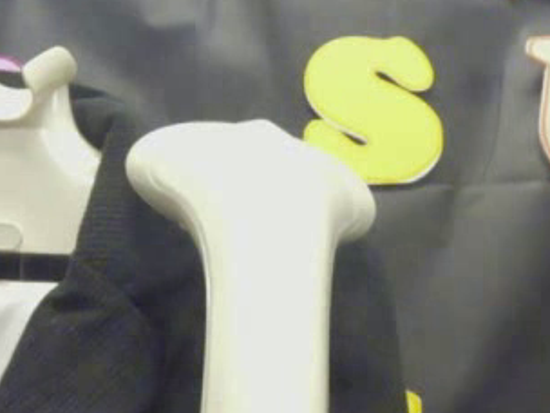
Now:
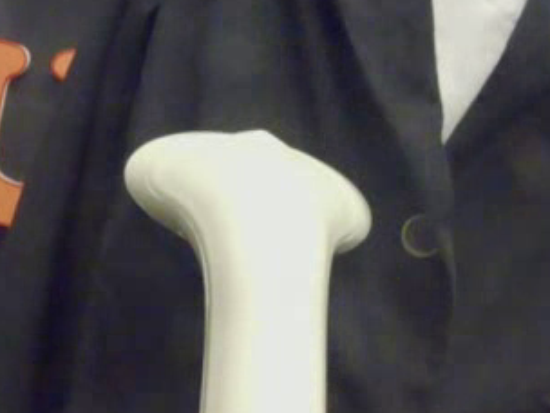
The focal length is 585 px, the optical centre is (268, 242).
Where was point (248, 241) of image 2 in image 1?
moved
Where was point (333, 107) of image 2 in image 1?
out of view
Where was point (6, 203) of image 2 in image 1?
out of view
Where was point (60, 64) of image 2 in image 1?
out of view
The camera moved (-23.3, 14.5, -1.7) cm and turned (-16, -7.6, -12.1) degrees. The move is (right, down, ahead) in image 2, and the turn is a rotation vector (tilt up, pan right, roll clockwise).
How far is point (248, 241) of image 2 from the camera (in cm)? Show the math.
In image 1: it moved, so can't triangulate
Depth by eye ≈ 14.0 cm
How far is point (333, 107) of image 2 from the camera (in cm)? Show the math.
In image 1: out of view, so can't triangulate
Depth by eye ≈ 26.7 cm
